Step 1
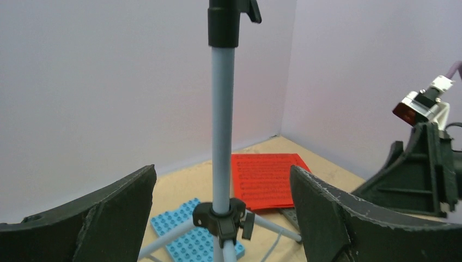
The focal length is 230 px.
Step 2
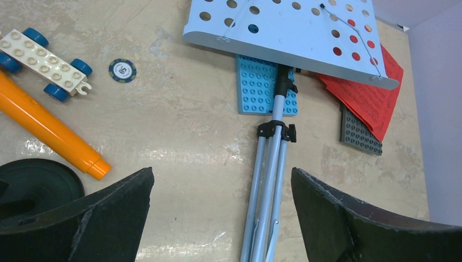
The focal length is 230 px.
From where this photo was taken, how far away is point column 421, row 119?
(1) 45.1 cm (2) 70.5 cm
(2)
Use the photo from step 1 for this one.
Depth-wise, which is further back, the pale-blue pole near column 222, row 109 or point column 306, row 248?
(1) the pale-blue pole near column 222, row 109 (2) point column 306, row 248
(1)
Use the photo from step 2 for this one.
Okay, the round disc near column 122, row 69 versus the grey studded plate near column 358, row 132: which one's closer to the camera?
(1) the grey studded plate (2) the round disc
(2)
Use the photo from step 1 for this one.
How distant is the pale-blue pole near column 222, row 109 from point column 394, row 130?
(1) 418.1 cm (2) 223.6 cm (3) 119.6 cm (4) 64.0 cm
(4)
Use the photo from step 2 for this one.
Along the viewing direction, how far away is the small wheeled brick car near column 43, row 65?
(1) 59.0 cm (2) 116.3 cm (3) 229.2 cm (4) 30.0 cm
(4)
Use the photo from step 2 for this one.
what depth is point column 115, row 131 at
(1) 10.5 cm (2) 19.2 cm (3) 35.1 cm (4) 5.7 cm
(3)
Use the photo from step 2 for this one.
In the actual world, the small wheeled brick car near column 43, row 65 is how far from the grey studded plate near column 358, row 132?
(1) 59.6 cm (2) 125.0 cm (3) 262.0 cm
(1)
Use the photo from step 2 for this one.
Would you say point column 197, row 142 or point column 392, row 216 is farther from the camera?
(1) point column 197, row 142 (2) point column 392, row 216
(1)
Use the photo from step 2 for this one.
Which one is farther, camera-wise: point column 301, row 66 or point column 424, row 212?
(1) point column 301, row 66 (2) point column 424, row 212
(2)
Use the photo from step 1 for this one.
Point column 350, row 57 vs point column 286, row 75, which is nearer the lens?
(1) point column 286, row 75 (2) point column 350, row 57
(2)
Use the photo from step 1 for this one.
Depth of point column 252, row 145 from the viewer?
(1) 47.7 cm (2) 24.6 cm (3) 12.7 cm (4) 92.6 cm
(4)
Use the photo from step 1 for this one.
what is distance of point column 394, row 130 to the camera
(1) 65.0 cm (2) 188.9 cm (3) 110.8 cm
(1)
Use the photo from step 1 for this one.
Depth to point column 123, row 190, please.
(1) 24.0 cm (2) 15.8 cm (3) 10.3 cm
(3)
